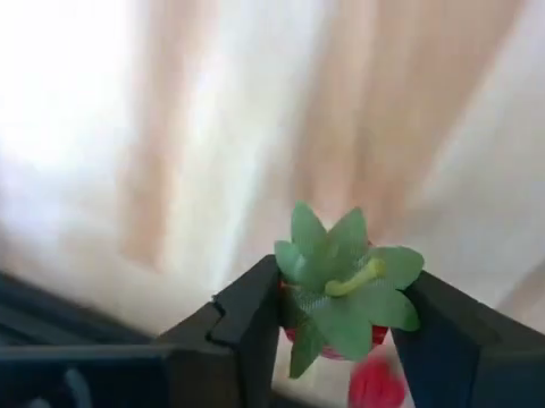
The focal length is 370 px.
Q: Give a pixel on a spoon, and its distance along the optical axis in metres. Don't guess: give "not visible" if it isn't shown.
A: not visible
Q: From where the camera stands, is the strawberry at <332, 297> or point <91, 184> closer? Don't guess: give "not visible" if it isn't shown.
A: the strawberry at <332, 297>
